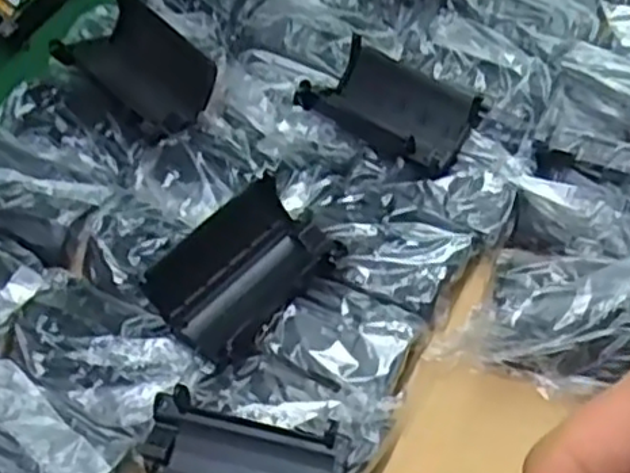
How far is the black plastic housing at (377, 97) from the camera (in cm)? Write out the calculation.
Endpoints: (301, 81), (455, 160)
Real span ≈ 7.8 cm
Span in the image = √((455 - 301)² + (160 - 81)²) = 173 px
Focal length ≈ 810 px
Depth = focal length · real span / span in the image = 810 · 7.8 / 173 = 36.5 cm
